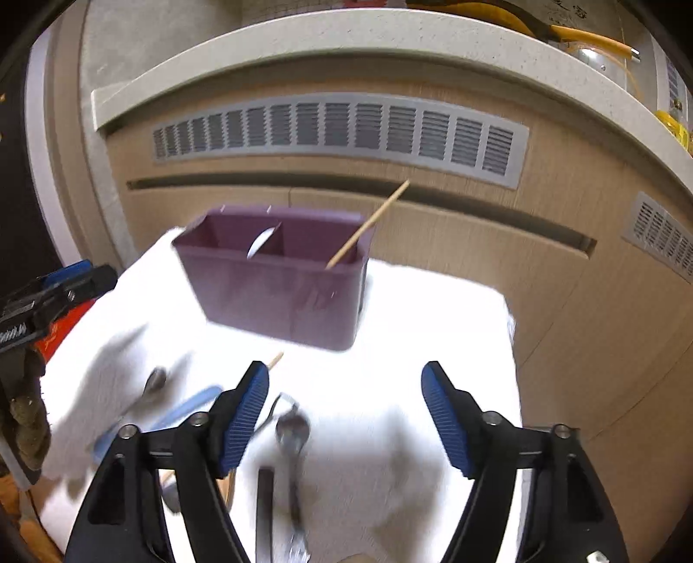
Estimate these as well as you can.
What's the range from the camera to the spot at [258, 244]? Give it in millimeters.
238
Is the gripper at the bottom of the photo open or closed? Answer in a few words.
It is open.
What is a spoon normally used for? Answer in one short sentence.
It is used for eating, stirring or serving food.
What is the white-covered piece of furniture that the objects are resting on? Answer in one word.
Table
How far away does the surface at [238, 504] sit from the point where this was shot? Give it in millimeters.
142
